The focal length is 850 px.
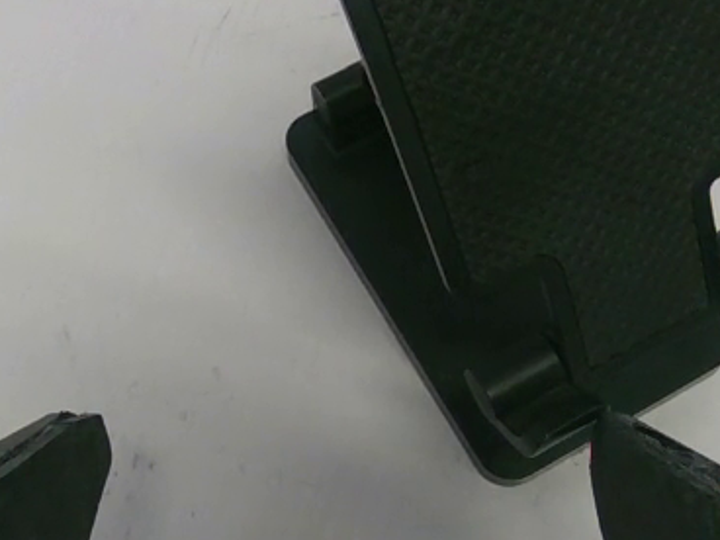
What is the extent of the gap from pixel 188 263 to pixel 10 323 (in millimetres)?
52

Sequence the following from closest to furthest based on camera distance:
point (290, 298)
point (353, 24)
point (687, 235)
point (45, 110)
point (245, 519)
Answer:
1. point (353, 24)
2. point (687, 235)
3. point (245, 519)
4. point (290, 298)
5. point (45, 110)

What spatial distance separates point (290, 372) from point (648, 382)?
3.58 inches

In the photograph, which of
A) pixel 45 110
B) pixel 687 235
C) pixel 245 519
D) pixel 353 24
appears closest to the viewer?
pixel 353 24

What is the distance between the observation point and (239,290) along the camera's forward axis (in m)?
0.235

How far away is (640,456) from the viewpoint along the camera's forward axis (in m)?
0.123

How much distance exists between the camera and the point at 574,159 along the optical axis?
0.152 m

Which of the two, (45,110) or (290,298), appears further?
(45,110)

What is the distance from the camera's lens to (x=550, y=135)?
149mm

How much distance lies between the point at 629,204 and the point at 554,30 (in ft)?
0.119

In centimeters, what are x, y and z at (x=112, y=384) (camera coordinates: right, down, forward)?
(-6.6, 3.1, 22.6)

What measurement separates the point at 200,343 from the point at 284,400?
28mm

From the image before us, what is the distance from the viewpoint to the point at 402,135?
0.142 metres

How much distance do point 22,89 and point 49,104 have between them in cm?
1.1

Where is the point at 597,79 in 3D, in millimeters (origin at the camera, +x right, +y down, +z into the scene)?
(41, -32, 148)

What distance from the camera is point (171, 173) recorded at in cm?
25.1

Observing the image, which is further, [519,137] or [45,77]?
[45,77]

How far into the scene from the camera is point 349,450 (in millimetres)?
214

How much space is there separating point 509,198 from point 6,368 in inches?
5.90

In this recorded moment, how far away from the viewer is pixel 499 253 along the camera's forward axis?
0.507 ft

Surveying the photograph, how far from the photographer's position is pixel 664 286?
6.61 inches

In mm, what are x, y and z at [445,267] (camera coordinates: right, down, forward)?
(15, 0, 154)

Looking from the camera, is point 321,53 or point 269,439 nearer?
point 269,439
